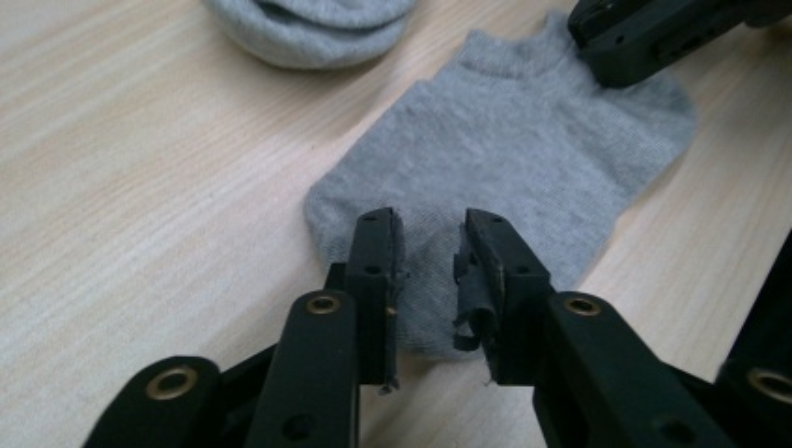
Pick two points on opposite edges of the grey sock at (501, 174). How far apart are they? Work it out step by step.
Actual size: about 7.3 cm
Endpoints: (418, 85), (587, 266)
Size in the image = sqrt((587 - 418)^2 + (266 - 85)^2) = 248 px
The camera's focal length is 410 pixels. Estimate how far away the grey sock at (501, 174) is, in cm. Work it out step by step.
Depth = focal length * actual size / size in the image = 410 * 7.3 / 248 = 12.1 cm
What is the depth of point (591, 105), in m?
0.143
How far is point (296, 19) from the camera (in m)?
0.139
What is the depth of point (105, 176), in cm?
11.8
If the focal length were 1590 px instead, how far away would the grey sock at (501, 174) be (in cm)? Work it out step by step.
Depth = focal length * actual size / size in the image = 1590 * 7.3 / 248 = 46.8 cm
